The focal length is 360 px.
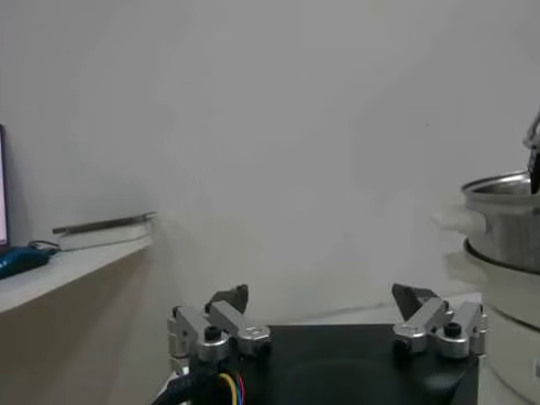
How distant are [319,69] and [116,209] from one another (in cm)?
45.1

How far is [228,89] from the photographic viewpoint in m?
0.66

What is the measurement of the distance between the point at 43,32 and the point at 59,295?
0.48 meters

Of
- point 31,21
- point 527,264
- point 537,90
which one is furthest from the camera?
point 31,21

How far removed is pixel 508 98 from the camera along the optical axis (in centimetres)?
60.9

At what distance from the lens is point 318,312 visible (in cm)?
68.6

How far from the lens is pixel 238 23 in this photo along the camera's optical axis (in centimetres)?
64.2

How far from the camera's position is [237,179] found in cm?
67.0

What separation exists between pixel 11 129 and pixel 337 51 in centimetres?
60.9

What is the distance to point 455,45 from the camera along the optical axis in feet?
2.00

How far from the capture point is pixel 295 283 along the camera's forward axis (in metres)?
0.68

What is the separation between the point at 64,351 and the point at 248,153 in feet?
1.72

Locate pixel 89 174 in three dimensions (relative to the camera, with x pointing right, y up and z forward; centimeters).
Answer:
(-33.0, 5.1, 69.5)

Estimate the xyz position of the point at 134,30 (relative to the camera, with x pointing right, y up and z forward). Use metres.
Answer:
(-0.238, 0.304, 0.662)

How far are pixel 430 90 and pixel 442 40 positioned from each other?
3.49 inches

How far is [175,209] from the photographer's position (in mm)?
686

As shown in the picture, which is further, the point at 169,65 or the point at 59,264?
the point at 169,65

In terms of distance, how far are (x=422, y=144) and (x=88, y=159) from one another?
0.61m

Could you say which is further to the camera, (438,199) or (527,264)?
(438,199)

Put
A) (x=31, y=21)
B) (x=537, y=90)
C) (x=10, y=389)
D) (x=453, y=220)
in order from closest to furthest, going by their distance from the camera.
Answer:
(x=453, y=220) < (x=537, y=90) < (x=31, y=21) < (x=10, y=389)

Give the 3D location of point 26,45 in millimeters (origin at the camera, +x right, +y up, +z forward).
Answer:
(-433, 280, 685)

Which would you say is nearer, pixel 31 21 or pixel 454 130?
pixel 454 130

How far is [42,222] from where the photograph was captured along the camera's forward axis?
71.1cm
